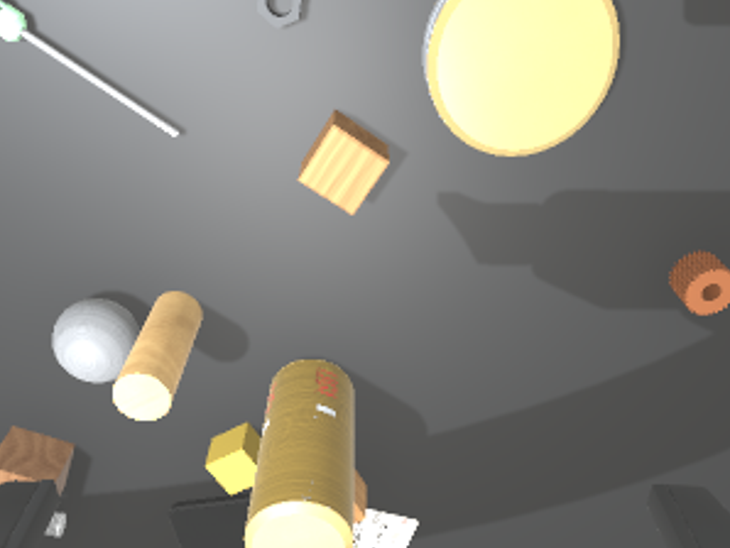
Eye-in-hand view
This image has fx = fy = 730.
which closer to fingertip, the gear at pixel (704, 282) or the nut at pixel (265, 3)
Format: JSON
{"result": "nut"}
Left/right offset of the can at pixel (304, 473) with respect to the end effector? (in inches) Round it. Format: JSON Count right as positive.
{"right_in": -1}
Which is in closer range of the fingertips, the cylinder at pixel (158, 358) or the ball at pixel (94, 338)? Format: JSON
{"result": "cylinder"}
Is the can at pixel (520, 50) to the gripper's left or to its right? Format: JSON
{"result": "right"}
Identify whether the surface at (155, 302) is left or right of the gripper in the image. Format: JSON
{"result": "left"}
